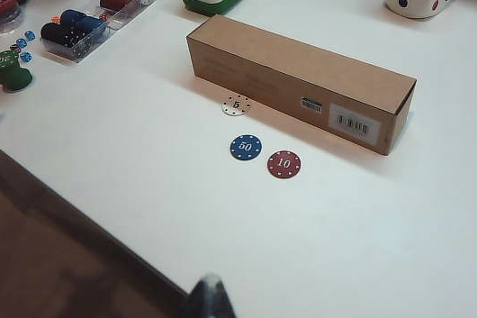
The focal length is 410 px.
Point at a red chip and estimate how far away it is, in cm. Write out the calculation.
Location: (283, 164)
Edges: (267, 164), (300, 164)
Size in the image = 300 - 267 = 33 px
True size ≈ 3.7 cm
Depth = focal length × true size / size in the image = 410 × 3.7 / 33 = 46.0 cm
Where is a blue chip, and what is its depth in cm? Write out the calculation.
Location: (246, 146)
Edges: (230, 147), (261, 147)
Size in the image = 261 - 230 = 31 px
True size ≈ 3.7 cm
Depth = focal length × true size / size in the image = 410 × 3.7 / 31 = 48.9 cm
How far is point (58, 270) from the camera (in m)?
1.108
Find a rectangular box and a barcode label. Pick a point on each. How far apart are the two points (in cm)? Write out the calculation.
Rectangular box: pixel (357, 101), depth ≈ 44.2 cm
Barcode label: pixel (347, 122), depth ≈ 47.0 cm
Difference in the image plane ≈ 2.3 cm
Depth difference = 47.0 - 44.2 = 2.8 cm
Distance = √(difference in the image plane² + depth difference²) = √(2.3² + 2.8²) = 3.6 cm
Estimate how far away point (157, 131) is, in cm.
52.8
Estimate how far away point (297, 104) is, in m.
0.503
